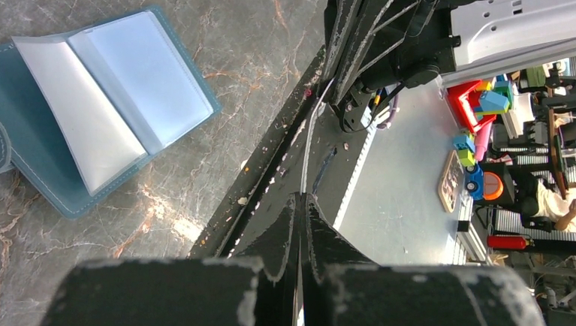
Prompt: Pixel (562, 88) vs pixel (505, 27), which is nearer the lens?
Response: pixel (505, 27)

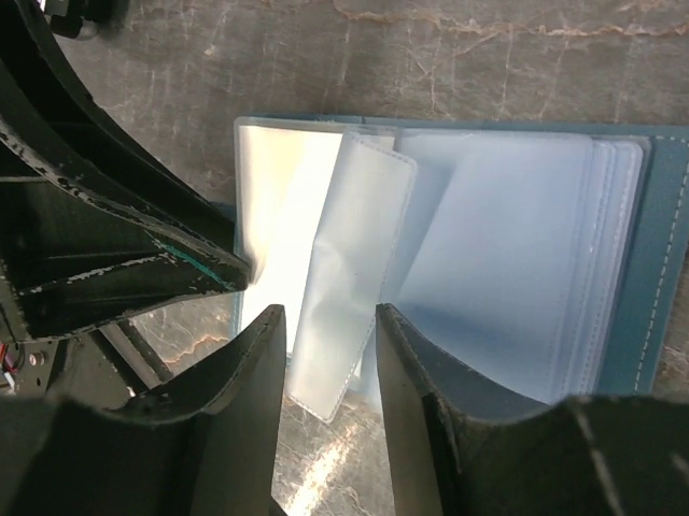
Prompt: Pixel (327, 363) vs pixel (606, 328), which is nearer the lens?
Response: pixel (606, 328)

